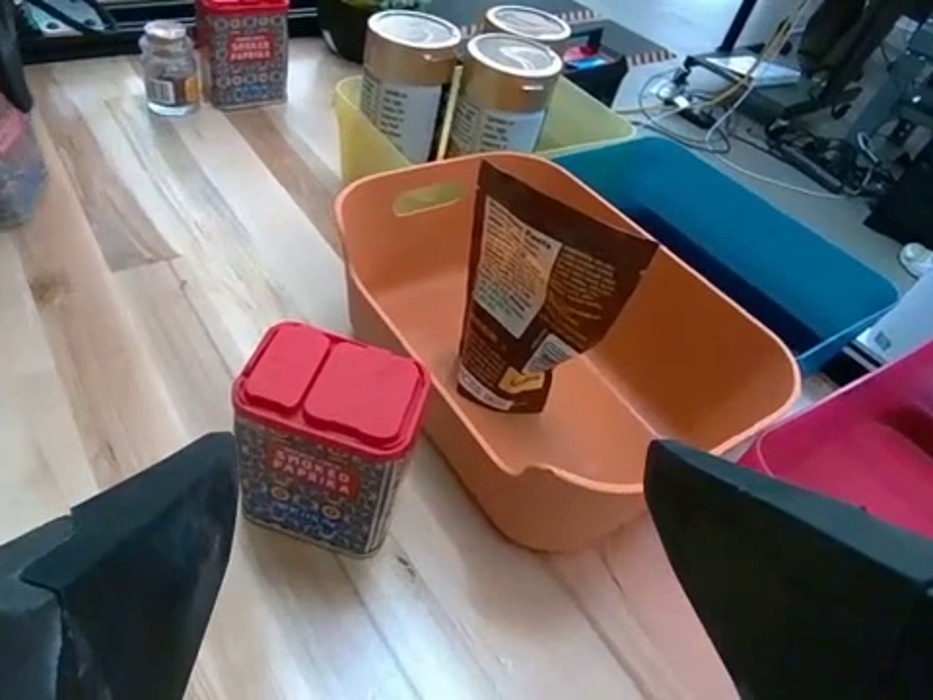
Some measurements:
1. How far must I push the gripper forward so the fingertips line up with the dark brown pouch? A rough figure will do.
0.17 m
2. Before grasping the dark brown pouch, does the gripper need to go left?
no
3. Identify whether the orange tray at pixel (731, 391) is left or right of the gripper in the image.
right
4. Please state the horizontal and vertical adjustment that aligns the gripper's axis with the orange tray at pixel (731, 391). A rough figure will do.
right: 0.15 m; down: 0.06 m
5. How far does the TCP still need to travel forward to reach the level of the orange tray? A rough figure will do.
0.17 m
